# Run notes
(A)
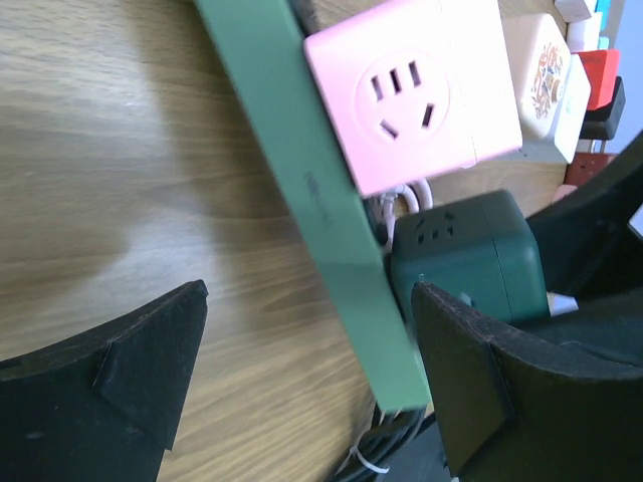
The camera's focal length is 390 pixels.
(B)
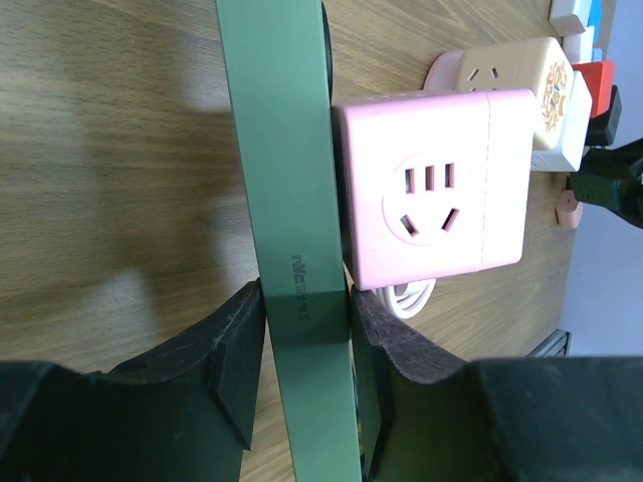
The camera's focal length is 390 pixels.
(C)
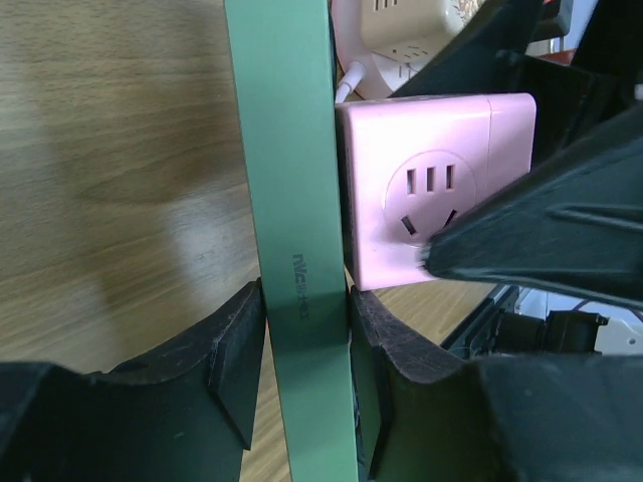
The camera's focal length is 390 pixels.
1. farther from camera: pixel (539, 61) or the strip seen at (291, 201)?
pixel (539, 61)
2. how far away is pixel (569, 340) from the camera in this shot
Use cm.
approximately 48.0 centimeters
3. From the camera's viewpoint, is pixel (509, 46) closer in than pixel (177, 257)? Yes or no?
yes
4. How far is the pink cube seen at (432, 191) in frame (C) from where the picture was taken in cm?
approximately 12.1 centimeters
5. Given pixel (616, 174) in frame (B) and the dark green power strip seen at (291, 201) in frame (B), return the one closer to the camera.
the dark green power strip seen at (291, 201) in frame (B)
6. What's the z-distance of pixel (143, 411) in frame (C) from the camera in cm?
approximately 5.1 centimeters
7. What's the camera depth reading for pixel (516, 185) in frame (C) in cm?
approximately 10.1 centimeters
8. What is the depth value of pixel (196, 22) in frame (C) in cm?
approximately 19.2 centimeters
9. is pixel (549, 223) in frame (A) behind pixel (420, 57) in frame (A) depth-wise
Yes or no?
yes
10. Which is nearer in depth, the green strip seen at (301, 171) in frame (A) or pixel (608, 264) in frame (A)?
the green strip seen at (301, 171) in frame (A)
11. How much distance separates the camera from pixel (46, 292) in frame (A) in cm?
approximately 14.8 centimeters
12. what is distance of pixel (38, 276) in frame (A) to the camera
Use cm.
approximately 14.5 centimeters
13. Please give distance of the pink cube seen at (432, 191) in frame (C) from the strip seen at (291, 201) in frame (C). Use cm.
approximately 4.3 centimeters
